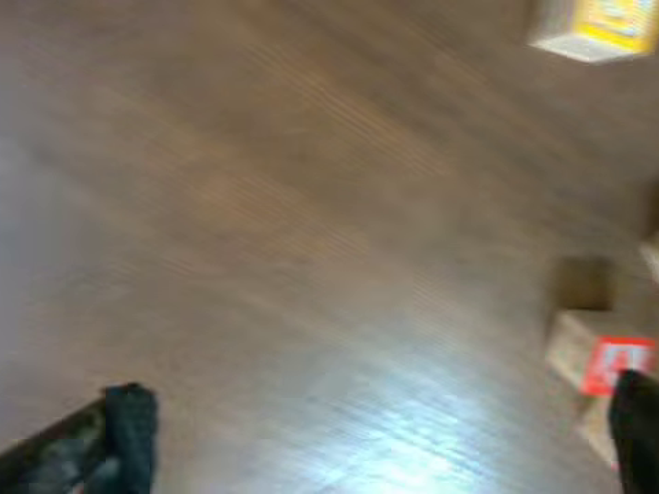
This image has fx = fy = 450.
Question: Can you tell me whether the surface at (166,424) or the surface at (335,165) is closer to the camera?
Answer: surface at (335,165)

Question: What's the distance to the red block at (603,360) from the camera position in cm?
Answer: 19.2

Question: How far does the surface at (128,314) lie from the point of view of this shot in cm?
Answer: 19.8

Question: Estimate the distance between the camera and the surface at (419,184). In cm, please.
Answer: 19.2

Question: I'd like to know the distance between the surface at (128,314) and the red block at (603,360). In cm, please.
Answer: 21.2

